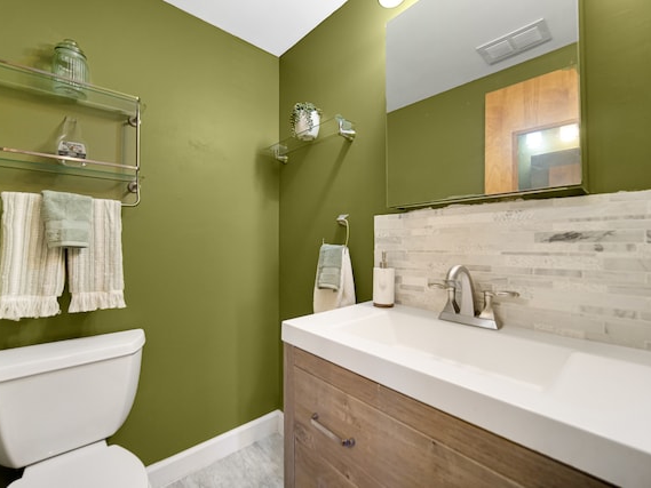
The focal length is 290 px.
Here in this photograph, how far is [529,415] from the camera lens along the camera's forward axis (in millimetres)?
450

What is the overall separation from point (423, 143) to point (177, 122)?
116 cm

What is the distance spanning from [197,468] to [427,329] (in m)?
1.38

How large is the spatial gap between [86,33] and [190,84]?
42 centimetres

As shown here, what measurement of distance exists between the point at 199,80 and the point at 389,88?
98cm

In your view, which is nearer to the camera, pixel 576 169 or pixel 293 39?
pixel 576 169

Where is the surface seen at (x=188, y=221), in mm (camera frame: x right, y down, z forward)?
(-698, -115, 1456)

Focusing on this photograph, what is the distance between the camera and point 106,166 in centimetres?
120

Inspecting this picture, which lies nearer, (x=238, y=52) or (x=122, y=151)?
(x=122, y=151)

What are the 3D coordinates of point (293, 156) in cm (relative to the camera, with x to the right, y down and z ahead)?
(-19, -52, 172)

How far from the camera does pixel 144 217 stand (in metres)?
1.32

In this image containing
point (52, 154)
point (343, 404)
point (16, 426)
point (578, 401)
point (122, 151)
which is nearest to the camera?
point (578, 401)

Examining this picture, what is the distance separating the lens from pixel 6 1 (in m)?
1.02

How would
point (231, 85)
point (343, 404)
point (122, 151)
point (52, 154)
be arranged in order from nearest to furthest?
1. point (343, 404)
2. point (52, 154)
3. point (122, 151)
4. point (231, 85)

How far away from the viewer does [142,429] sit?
51.6 inches

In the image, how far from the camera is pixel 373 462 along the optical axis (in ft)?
2.16

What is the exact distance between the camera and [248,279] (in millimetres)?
1692

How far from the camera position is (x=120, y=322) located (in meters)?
1.25

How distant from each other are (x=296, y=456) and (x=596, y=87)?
1.32 metres

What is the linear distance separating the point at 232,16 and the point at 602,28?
1.50m

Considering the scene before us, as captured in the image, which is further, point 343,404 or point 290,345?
point 290,345

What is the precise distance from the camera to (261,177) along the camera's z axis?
1.75m

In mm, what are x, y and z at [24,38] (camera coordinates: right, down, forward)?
(-1131, -773, 1056)
